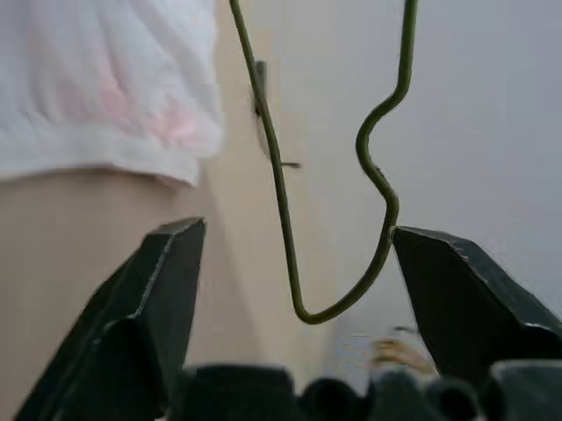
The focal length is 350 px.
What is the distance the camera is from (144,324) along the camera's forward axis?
2.31 inches

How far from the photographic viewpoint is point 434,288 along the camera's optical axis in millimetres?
79

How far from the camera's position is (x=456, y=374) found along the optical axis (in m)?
0.07

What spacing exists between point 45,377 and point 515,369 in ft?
0.24

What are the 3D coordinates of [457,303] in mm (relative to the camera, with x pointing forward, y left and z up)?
(71, -37, -19)

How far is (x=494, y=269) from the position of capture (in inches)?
2.69

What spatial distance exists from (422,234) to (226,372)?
0.06m

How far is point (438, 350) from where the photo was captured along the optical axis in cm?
7.7

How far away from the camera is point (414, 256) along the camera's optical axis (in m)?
0.09

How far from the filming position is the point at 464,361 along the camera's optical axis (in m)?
0.07

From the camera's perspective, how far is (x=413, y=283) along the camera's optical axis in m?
0.09

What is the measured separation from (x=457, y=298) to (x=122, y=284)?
0.216ft

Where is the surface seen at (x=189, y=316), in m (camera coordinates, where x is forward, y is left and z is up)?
(0.084, 0.021, -0.026)

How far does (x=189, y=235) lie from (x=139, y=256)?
19 millimetres

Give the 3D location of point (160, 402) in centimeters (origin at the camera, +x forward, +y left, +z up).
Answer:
(6.7, 2.3, -3.8)

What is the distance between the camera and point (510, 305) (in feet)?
0.20

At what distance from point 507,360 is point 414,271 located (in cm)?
3.2

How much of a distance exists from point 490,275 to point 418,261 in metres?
0.02
